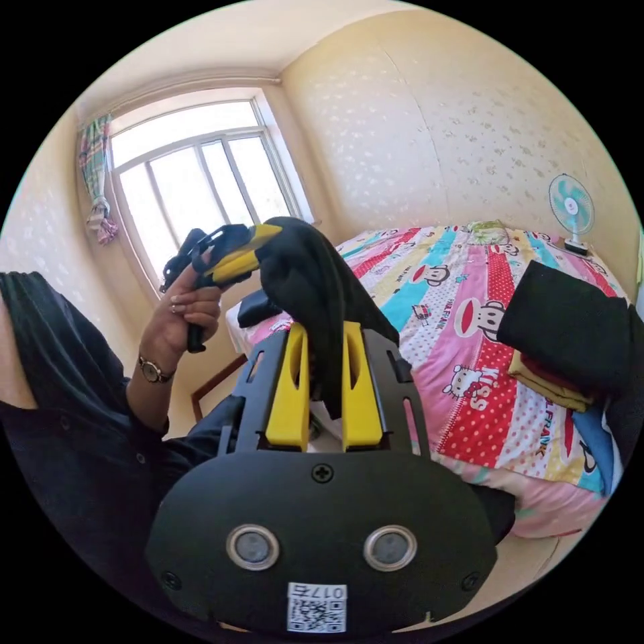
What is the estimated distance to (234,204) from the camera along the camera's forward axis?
205.3 cm

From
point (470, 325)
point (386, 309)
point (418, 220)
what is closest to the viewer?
point (470, 325)

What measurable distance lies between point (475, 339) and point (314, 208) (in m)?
2.812

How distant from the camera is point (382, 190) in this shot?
1.981 meters

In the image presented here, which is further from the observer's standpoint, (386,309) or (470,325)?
(386,309)

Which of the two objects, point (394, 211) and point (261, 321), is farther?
point (394, 211)

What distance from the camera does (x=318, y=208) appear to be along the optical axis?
2564 millimetres

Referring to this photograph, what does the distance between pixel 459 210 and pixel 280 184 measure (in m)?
2.489

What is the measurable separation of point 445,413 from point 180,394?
247.9 centimetres

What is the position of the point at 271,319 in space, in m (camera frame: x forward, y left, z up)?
(1.157, 0.328, 0.062)

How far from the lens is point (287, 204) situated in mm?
2538

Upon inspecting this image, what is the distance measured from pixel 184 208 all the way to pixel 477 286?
9.722ft

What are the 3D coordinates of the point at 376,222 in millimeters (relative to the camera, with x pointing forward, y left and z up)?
(2348, -744, 1500)

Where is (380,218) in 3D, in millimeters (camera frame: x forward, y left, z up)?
(2274, -775, 1525)

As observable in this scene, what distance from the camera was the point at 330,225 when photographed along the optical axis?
2.766 metres

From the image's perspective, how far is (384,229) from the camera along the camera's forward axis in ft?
7.635

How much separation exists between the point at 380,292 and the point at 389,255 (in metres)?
0.619

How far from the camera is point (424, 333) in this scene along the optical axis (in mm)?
658

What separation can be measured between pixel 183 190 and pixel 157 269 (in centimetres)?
106.2

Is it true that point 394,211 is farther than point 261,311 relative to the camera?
Yes

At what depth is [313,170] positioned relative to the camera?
232.0cm

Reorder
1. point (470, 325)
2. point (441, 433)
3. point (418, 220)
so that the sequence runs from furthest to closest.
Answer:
point (418, 220), point (470, 325), point (441, 433)

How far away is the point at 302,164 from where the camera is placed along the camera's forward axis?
7.192ft
